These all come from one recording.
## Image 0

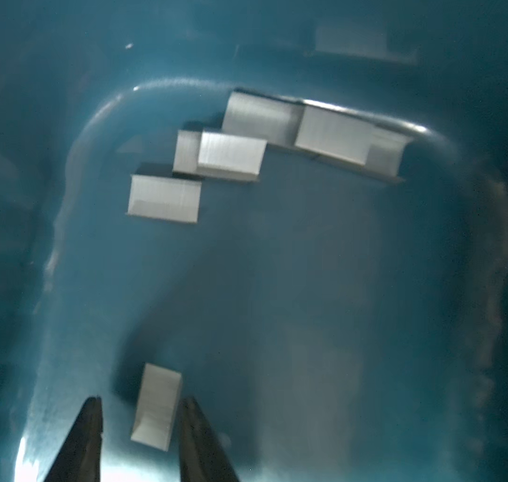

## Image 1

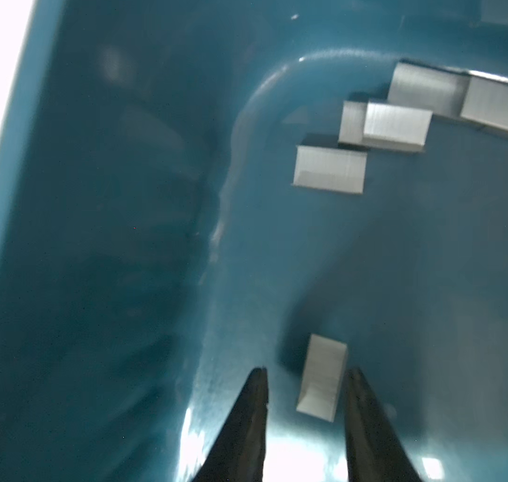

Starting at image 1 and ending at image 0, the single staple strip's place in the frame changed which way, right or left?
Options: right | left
left
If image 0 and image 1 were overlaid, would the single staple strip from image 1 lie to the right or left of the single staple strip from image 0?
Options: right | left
right
